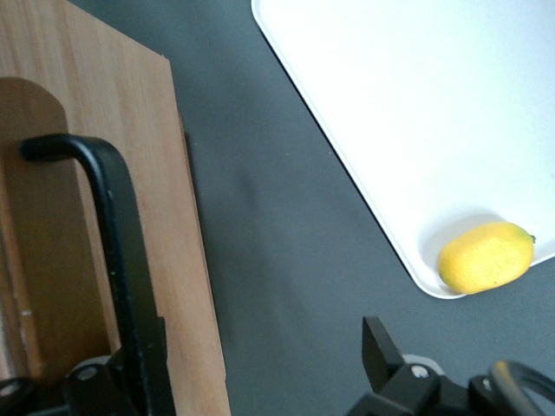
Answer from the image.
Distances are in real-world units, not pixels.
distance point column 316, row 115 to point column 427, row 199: 6 in.
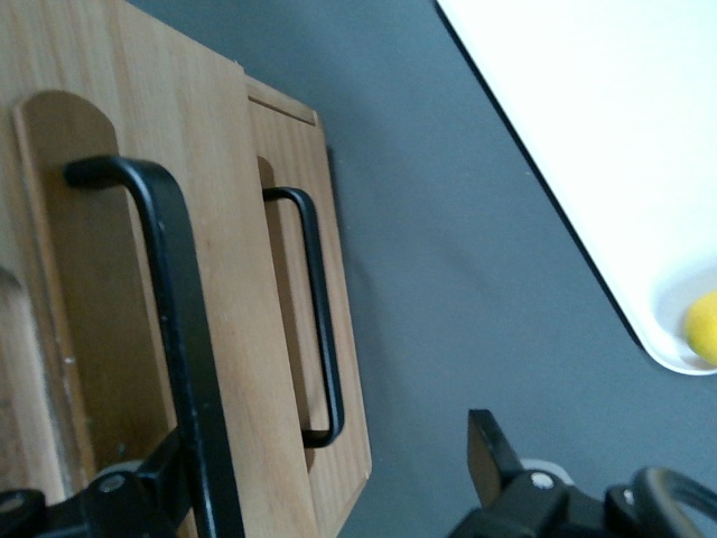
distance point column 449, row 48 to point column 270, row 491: 13 in.
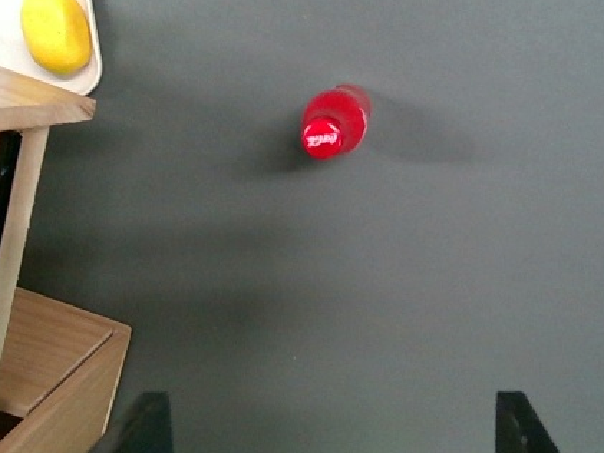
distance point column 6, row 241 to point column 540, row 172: 19 in.
